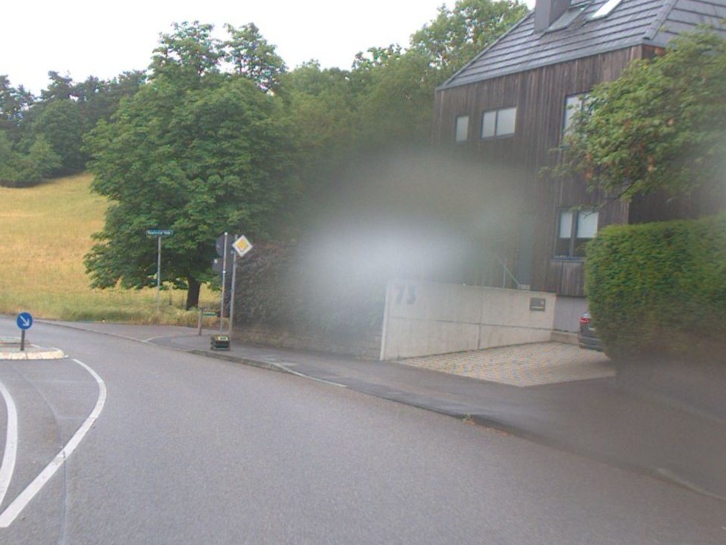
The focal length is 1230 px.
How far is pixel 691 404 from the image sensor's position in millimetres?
17382

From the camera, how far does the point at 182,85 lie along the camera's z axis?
58201 mm

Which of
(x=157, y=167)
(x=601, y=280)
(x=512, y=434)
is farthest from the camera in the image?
(x=157, y=167)

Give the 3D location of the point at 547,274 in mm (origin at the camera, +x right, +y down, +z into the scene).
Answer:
(4962, 56, 33705)

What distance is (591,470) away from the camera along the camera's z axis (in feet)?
40.4

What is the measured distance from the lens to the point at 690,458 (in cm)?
1260

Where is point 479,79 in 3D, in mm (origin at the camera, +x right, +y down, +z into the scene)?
(3496, -5512, 37664)

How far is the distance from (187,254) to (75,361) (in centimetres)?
2565

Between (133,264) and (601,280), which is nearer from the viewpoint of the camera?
(601,280)

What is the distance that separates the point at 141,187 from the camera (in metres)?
56.2

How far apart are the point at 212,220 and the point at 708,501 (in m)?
44.8

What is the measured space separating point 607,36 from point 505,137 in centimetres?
430

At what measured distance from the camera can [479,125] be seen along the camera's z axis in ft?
123

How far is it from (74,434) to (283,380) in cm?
1030

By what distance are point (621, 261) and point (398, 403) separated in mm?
4034

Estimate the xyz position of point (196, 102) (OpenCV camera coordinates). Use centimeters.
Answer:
(-771, -748, 5684)

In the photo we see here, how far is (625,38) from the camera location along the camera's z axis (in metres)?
32.1

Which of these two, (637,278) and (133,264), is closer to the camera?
(637,278)

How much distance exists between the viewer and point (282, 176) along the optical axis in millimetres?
57114

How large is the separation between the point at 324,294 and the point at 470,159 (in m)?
8.60

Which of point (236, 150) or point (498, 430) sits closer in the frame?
point (498, 430)

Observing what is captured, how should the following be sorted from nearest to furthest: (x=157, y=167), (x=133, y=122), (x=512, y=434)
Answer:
(x=512, y=434) → (x=157, y=167) → (x=133, y=122)

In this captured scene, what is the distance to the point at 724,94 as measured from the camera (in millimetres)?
15394
